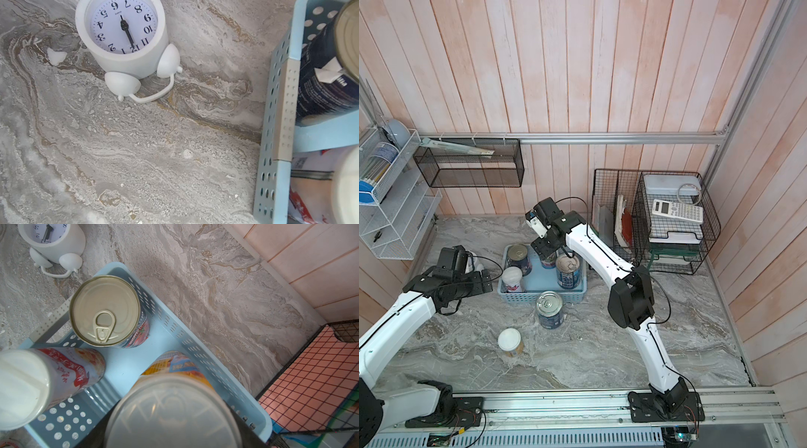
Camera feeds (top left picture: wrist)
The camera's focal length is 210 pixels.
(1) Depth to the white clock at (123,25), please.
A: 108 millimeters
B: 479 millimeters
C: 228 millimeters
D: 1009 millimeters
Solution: C
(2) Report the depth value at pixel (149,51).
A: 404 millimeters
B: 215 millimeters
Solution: B
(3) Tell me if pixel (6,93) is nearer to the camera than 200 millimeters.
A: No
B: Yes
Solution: A
